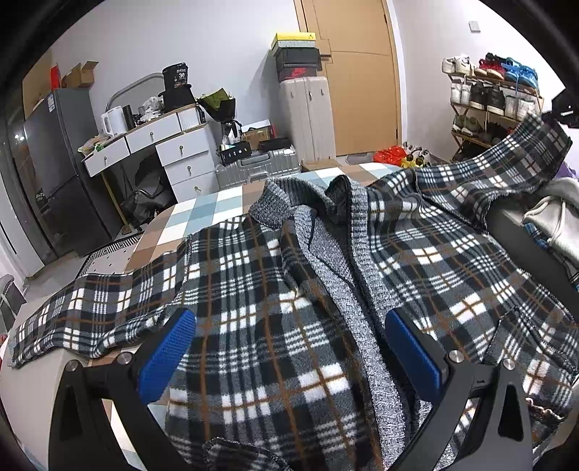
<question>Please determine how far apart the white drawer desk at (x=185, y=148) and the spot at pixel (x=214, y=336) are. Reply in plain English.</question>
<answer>That's roughly 49.5 inches.</answer>
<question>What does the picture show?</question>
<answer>A black plaid jacket with a grey fleecy lining is spread out on a table in a cluttered room, with a white desk, a door and a rack of shoes behind it.</answer>
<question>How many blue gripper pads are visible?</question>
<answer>Two blue pads.</answer>
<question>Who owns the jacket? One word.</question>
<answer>Unknown.</answer>
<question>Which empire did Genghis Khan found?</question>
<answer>Genghis Khan founded the Mongol Empire.</answer>
